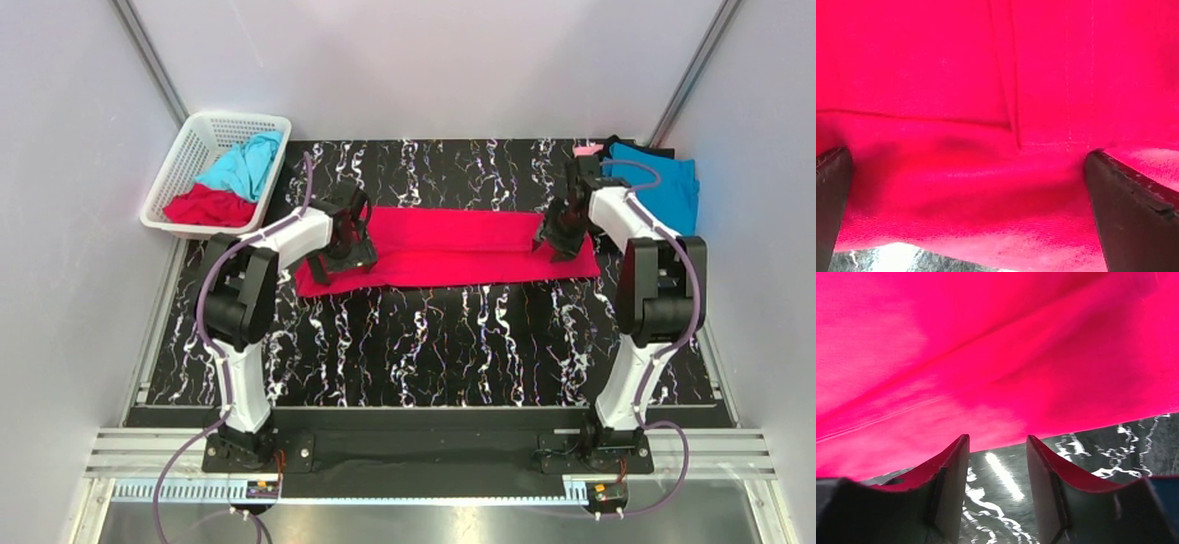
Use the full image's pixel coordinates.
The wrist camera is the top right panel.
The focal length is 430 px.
Does the extended centerline of the gripper come within 0.9 inches of the red cloth near [949, 5]? (Y/N) Answer: N
After going 0.3 inches forward, am I still short of the red cloth near [949, 5]? (Y/N) Answer: Y
